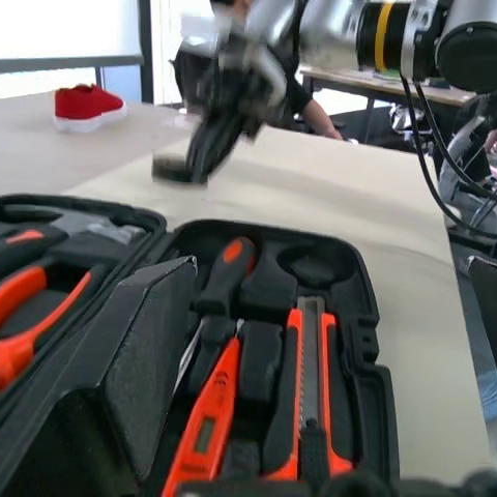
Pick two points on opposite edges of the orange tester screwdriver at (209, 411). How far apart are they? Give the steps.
Physical size: about 1.7 cm
Edge pixels: (194, 406), (232, 419)
Size in the image = sqrt((232 - 194)^2 + (419 - 406)^2) = 40 px
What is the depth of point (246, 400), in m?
0.182
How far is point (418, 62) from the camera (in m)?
0.321
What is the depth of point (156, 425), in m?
0.074
